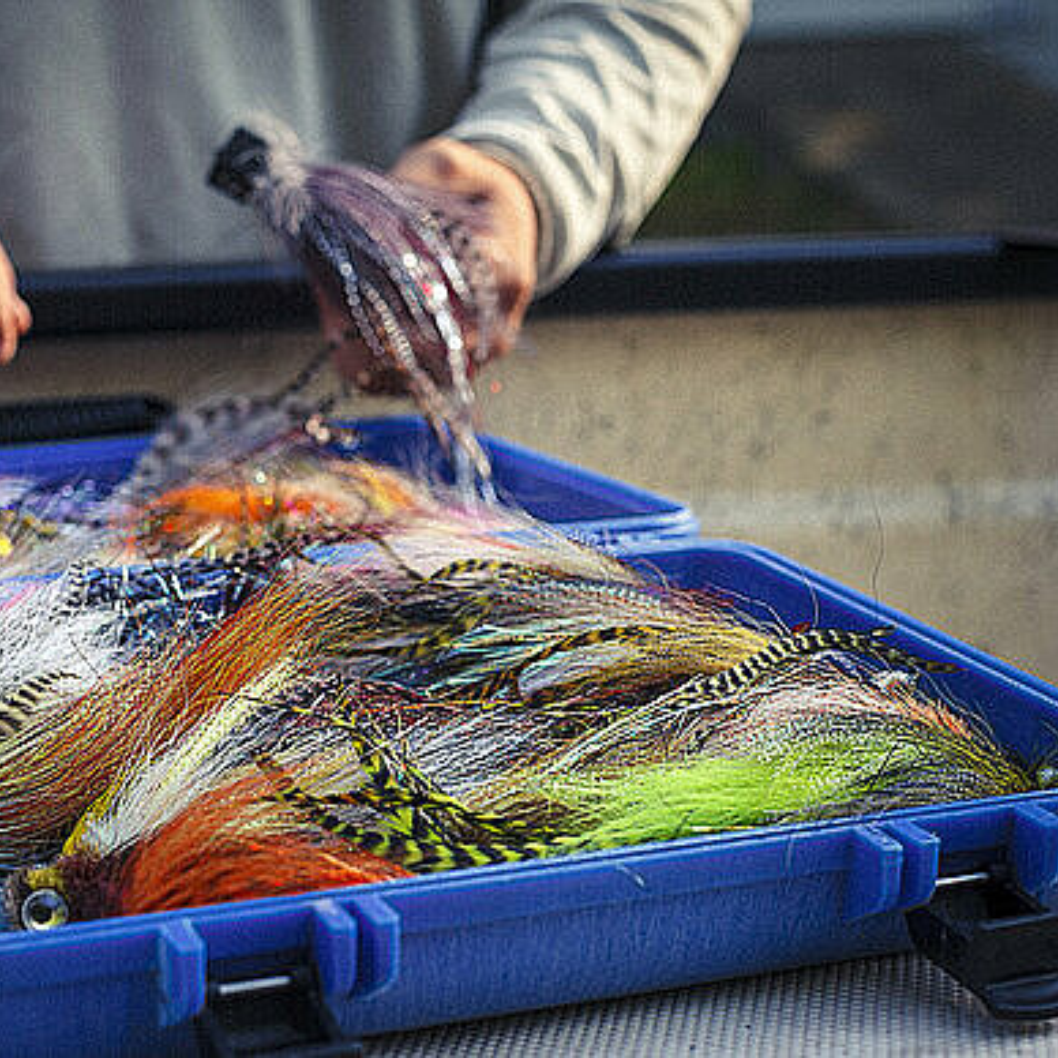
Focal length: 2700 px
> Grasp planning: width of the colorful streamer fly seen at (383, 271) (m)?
Best guess: 0.059 m.
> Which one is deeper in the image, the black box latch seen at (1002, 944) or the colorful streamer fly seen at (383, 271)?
I'd go with the colorful streamer fly.
